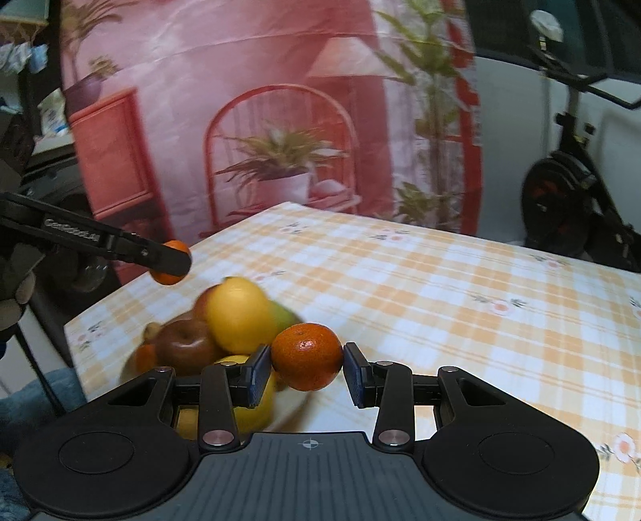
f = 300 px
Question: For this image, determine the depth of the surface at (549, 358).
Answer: 8.3 inches.

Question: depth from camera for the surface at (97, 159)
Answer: 22.5 inches.

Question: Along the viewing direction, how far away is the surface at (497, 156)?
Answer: 45.1 inches.

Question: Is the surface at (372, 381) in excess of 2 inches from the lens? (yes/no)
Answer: Yes.

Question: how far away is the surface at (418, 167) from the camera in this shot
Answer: 32.9 inches.

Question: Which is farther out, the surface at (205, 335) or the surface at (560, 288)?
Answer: The surface at (560, 288).

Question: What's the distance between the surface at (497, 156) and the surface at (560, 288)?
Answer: 47.5 inches.

